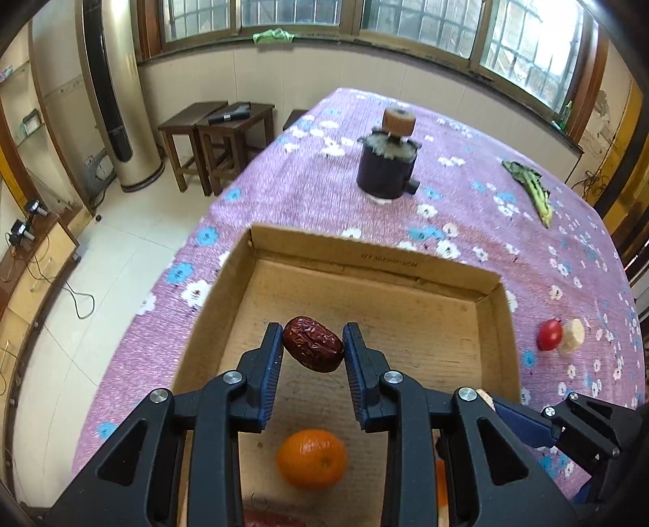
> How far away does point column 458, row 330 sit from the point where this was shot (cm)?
17.0 cm
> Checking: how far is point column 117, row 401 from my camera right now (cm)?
11.6 cm
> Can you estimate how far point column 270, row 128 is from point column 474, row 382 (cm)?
141.6 cm
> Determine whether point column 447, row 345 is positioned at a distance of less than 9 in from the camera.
yes
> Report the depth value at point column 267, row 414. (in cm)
7.2 cm
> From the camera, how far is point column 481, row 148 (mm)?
393 mm
